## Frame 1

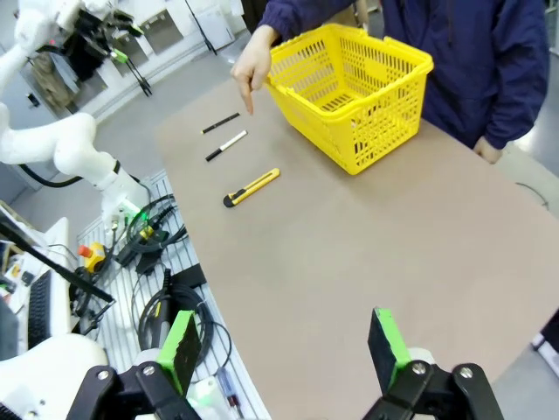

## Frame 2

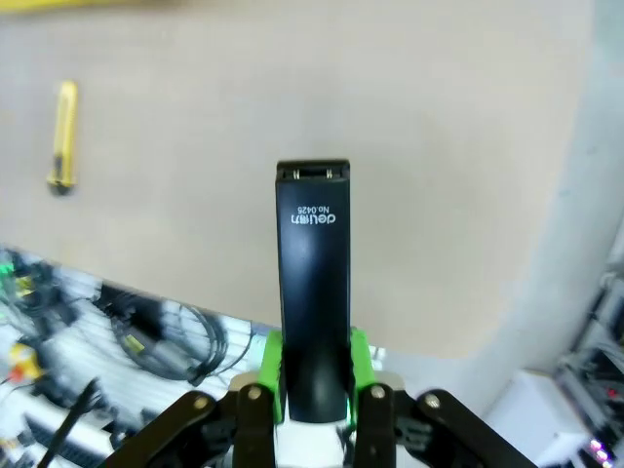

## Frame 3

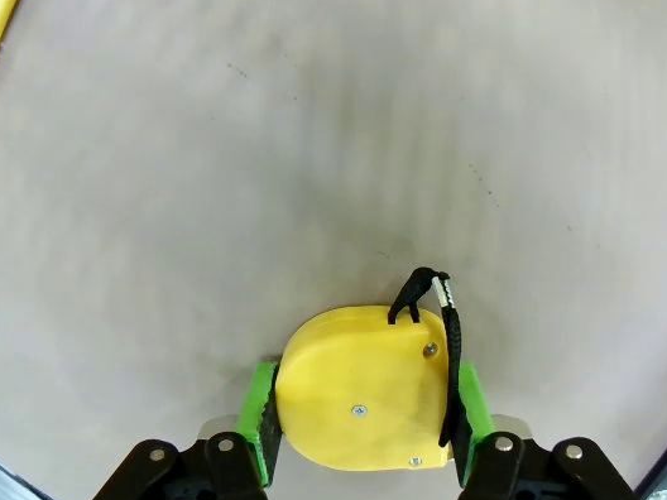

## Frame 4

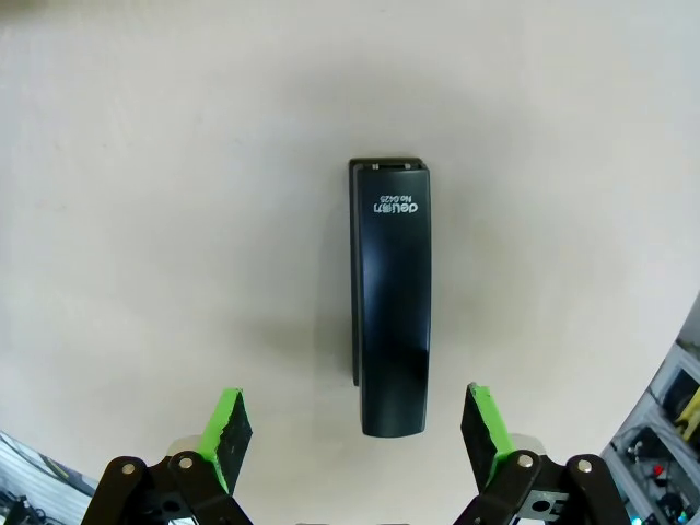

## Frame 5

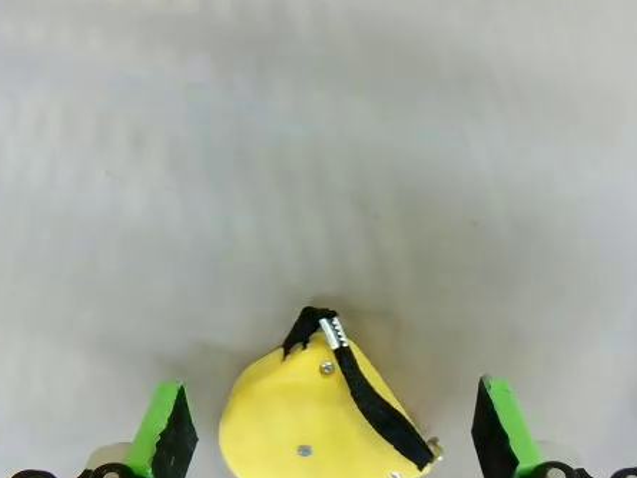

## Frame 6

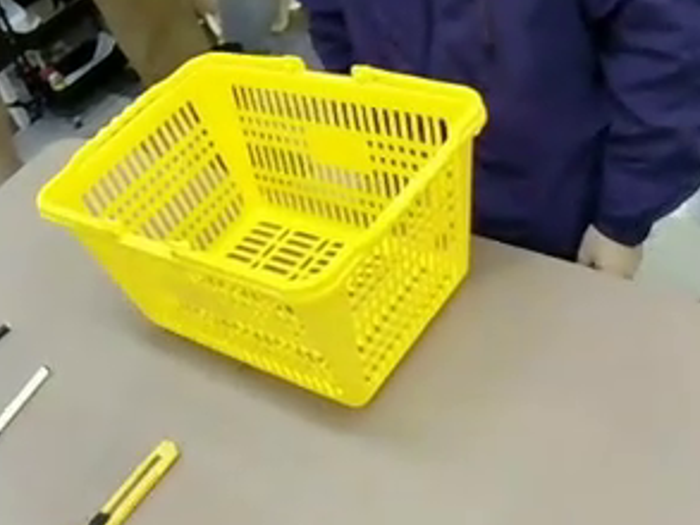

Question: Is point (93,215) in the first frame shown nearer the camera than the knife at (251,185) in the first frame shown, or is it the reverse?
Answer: the knife at (251,185) in the first frame shown

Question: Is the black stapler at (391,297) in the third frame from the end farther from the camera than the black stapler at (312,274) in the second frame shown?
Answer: yes

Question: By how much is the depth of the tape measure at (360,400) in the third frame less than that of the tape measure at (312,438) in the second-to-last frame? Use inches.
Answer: 1.0 inches

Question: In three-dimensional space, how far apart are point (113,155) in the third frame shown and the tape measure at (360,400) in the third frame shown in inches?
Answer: 4.2 inches

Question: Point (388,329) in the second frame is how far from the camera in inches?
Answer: 16.8 inches

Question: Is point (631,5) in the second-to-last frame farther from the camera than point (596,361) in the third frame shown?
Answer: no

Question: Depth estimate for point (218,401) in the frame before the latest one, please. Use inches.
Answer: 6.9 inches

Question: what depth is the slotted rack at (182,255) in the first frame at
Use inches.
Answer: 34.3 inches

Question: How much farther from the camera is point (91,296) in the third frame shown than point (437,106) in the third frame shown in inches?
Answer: 1.1 inches

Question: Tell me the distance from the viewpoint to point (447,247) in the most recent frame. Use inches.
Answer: 29.4 inches

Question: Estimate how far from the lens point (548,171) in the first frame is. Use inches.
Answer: 53.8 inches

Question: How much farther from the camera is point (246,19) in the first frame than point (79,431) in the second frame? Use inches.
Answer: 53.5 inches

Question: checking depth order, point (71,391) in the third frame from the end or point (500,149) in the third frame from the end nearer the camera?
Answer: point (500,149) in the third frame from the end

